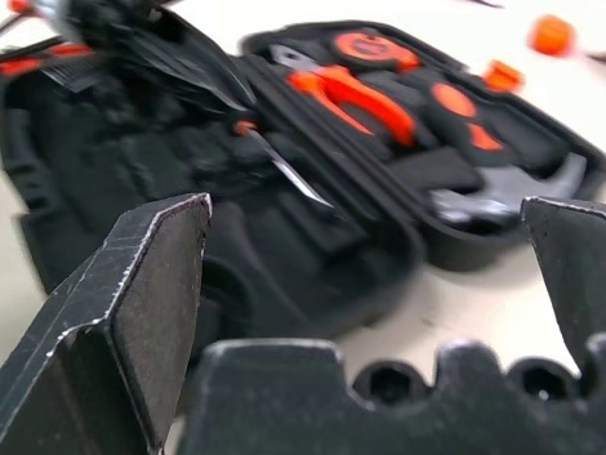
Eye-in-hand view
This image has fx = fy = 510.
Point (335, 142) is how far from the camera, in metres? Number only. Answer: 0.271
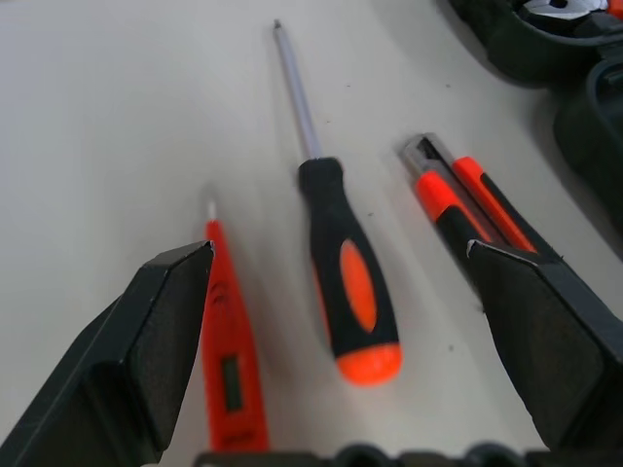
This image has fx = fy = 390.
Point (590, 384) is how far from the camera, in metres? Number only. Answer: 0.061
